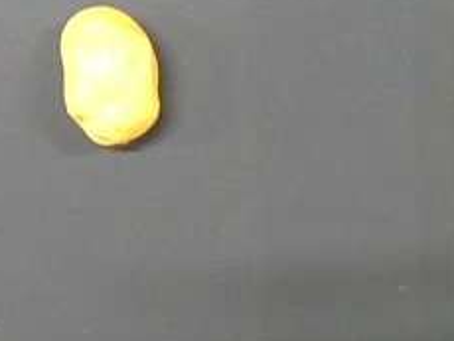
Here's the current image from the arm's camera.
[request] Robot gripper fingers open to 10 cm: is the lumpy yellow potato too wide to fit between them?
[reply] Nope.
[request] Must the lumpy yellow potato go left or right to be in the horizontal centre of the picture?
[reply] Right.
